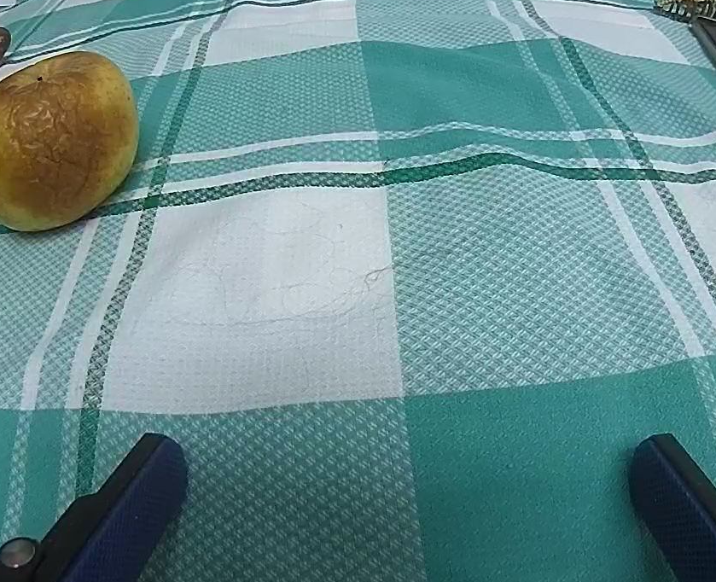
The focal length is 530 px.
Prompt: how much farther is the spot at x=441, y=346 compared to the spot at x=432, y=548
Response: 2.9 cm

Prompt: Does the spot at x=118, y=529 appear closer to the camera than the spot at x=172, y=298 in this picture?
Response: Yes

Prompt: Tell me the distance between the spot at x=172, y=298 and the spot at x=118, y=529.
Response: 7.5 cm

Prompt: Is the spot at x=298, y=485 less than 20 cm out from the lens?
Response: Yes

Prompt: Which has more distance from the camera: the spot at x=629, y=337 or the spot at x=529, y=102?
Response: The spot at x=529, y=102

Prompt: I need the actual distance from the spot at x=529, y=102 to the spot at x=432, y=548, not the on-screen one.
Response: 16.9 cm

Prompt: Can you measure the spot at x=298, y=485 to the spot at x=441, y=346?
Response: 4.8 cm

